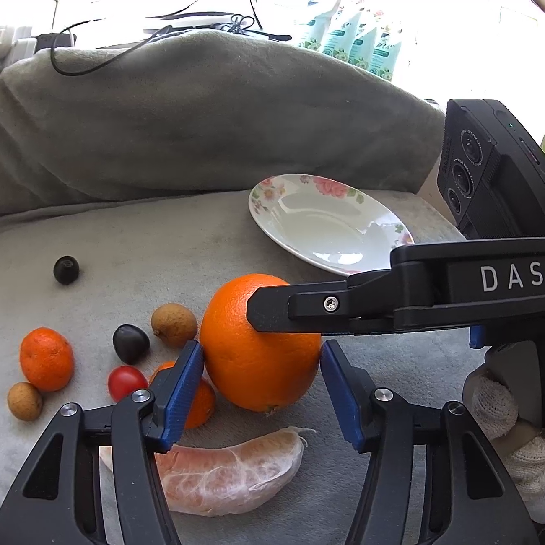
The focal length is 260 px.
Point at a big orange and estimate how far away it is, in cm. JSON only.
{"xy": [261, 348], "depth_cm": 10.6}
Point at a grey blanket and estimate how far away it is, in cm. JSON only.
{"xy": [142, 260], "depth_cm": 20.4}
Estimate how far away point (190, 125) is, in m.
0.220
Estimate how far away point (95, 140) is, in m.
0.190
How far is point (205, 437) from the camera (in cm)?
12.0
